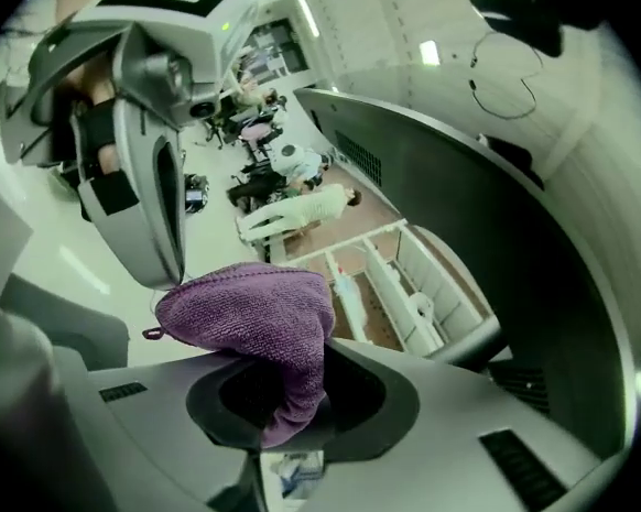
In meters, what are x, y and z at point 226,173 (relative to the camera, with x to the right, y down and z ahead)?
(-1.459, -1.306, 2.229)

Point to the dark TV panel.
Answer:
(456,192)

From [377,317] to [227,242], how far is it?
1.891m

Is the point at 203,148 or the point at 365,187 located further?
the point at 365,187

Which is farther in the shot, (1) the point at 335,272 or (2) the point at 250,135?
(2) the point at 250,135

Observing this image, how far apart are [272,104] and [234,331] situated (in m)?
2.868

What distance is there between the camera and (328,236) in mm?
2910

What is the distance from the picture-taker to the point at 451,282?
120.4 cm

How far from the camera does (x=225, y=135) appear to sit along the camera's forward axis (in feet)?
7.453

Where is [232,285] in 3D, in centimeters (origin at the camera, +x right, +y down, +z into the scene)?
(-4.8, 1.6, 8.4)

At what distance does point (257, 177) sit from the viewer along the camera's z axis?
2.209 metres

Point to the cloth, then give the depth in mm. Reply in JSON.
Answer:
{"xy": [256, 314], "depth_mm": 75}

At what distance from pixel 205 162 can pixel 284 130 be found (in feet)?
11.995

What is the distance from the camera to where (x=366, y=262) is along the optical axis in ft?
6.832

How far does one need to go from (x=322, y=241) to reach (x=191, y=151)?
2276 mm

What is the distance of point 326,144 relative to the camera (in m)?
4.907

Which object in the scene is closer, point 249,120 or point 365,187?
point 249,120

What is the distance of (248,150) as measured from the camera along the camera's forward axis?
164.45 inches

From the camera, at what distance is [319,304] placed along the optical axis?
9.7 cm
